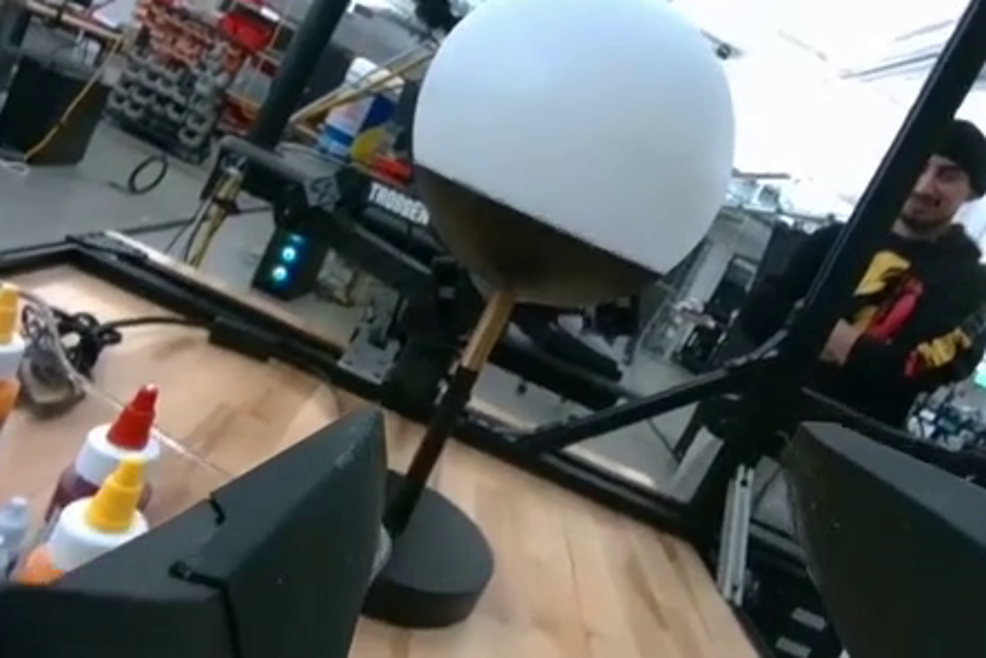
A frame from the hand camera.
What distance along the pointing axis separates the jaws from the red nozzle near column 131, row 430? About 17.6 centimetres along the axis.
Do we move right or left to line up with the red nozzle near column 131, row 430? Hmm, left.
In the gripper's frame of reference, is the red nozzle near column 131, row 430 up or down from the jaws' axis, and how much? Go 9.5 centimetres down.
